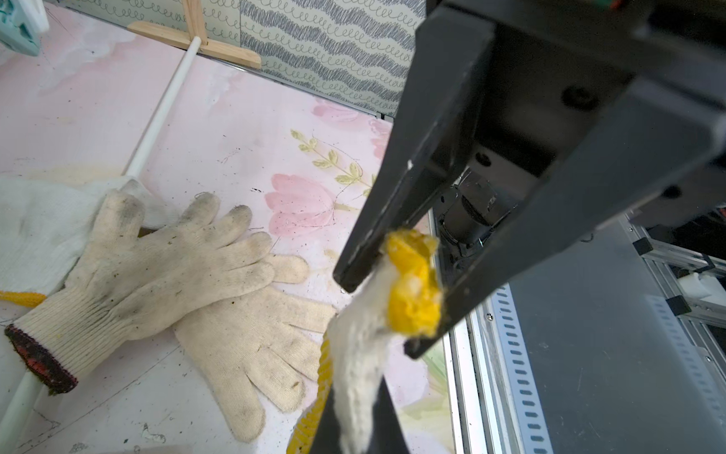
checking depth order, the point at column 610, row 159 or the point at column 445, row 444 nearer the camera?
the point at column 610, row 159

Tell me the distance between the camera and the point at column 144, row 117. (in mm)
approximately 384mm

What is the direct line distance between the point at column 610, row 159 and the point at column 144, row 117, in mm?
approximately 502mm

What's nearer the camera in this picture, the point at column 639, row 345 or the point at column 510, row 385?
the point at column 510, row 385

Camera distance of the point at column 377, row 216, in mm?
approximately 82mm

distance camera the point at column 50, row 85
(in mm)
approximately 359mm

